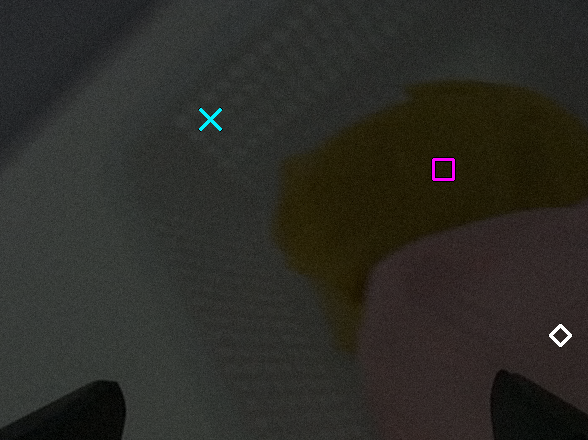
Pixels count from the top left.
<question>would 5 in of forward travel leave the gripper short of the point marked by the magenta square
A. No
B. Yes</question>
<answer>B</answer>
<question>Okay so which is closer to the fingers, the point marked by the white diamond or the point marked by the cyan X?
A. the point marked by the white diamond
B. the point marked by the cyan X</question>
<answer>A</answer>
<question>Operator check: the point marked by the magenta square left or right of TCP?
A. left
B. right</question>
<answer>B</answer>
